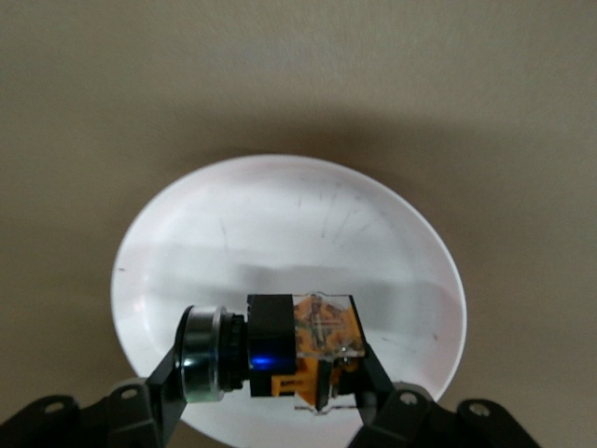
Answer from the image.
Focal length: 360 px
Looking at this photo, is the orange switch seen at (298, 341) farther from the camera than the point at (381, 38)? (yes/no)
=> no
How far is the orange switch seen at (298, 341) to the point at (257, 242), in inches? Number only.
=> 3.0
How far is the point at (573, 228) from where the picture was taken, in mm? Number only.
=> 175
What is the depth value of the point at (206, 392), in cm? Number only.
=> 12.4
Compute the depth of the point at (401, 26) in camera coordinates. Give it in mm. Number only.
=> 153
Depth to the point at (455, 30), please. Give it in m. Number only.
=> 0.151
